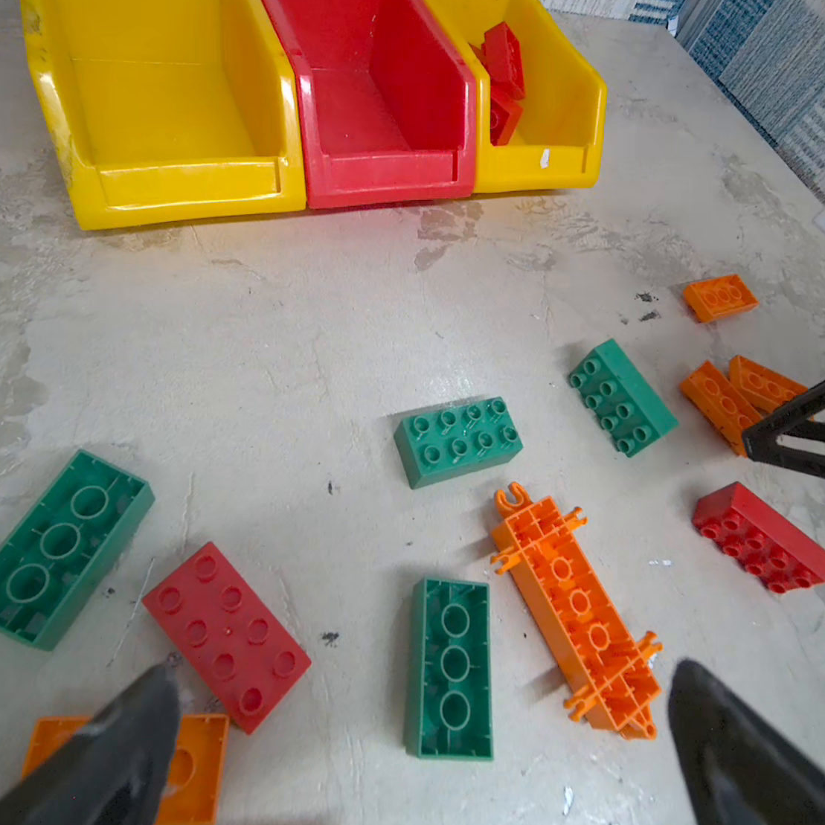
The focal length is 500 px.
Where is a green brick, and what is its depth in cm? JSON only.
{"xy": [446, 666], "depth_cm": 22.1}
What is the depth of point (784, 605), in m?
0.302
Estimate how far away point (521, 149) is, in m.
0.366
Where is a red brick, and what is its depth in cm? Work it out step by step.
Position in the image: (228, 636)
Edges: (172, 572), (281, 701)
Apparent size = √((281 - 172)² + (701 - 572)²) = 169 px
Physical size ≈ 6.5 cm
Distance from the camera = focal length · physical size / apparent size = 500 · 6.5 / 169 = 19.2 cm
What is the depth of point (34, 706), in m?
0.186
